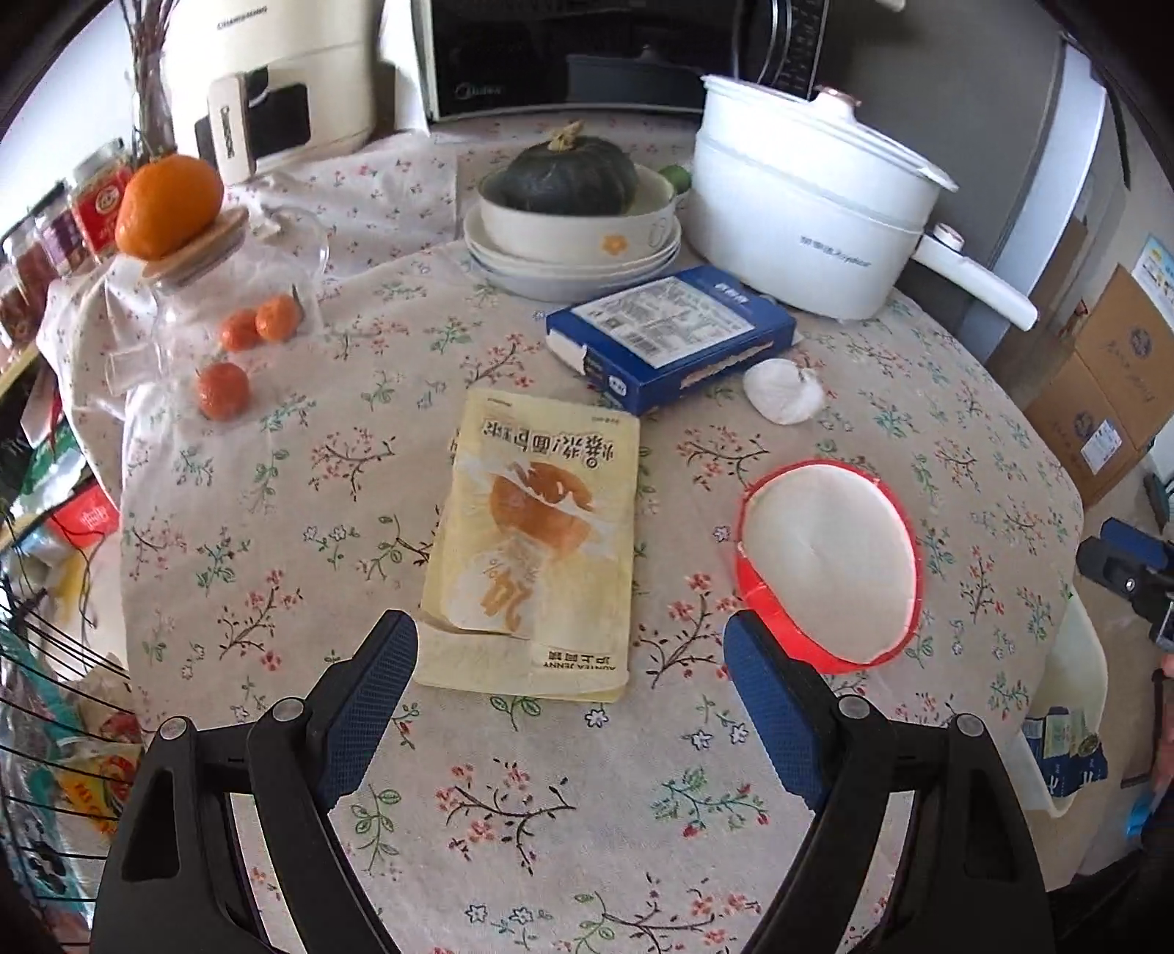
Input: Is it false that the red-rimmed round lid sits left of the photo's centre?
Output: yes
Input: If this photo were printed on clear film and viewed from the back, would the crumpled white tissue be on the right or left of the dark green squash?
Output: left
Input: If each object's y is its pixel distance from the top edge of the image, which is farther from zero, the dark green squash or the crumpled white tissue?
Output: the crumpled white tissue
Input: If I exchange the positions of the red-rimmed round lid and the dark green squash, which way does the dark green squash travel in this photo, left or right?
Output: right
Input: If a printed copy of the photo were rotated by 180 degrees once, where would the white electric pot at <815, 213> be, left or right?
Output: left
Input: Sliding the crumpled white tissue straight sideways out of the frame, which way is the longer trip, left or right?
Output: left
